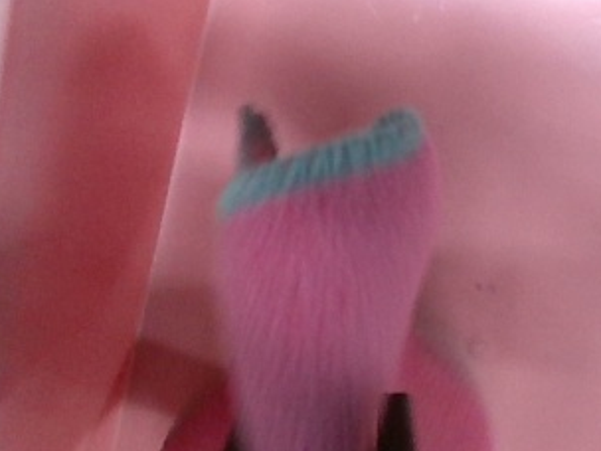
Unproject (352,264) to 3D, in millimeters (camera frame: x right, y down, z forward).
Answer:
(10, 7, 138)

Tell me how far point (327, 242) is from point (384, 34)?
0.101 metres

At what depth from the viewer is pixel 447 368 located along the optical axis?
254 mm

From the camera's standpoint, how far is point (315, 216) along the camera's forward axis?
0.459 feet

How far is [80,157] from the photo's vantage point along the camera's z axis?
18.4 cm

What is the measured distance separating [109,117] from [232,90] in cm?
5.0

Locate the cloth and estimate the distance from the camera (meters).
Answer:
(323, 268), 0.136 meters

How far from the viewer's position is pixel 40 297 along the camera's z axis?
7.56 inches

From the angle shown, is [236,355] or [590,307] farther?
[590,307]

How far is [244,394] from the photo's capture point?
0.440 ft

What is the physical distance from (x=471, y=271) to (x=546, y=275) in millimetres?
24

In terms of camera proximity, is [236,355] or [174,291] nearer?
[236,355]

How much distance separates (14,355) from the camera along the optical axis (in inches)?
7.45

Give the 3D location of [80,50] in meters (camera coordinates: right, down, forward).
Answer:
(-0.047, -0.038, 0.166)

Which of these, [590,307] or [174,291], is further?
[174,291]

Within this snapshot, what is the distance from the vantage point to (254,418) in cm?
13.2

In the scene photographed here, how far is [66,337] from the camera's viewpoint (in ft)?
0.707

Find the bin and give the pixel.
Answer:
(76, 74)
